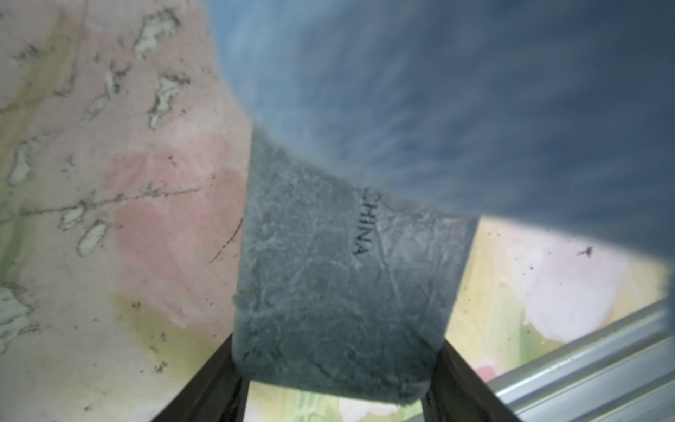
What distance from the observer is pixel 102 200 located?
0.283 feet

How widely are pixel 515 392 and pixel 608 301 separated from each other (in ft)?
0.212

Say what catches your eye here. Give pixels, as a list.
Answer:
- eyeglass case (339, 292)

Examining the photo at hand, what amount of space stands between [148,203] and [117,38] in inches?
2.04

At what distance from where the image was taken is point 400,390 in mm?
73

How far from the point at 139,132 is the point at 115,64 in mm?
21

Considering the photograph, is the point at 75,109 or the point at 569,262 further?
the point at 569,262

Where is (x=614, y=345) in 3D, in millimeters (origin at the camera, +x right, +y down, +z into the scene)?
(151, 70, 127)

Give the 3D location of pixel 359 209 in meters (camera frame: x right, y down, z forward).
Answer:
(0.007, 0.001, 0.068)

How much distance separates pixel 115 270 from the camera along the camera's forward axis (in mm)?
91

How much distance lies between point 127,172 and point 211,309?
5.9 cm

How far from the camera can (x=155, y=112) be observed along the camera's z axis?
0.272ft

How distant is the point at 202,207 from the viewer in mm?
91

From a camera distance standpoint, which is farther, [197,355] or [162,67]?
[197,355]

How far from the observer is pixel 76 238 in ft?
0.288

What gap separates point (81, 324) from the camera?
0.094 m

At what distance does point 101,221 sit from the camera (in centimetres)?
8.8
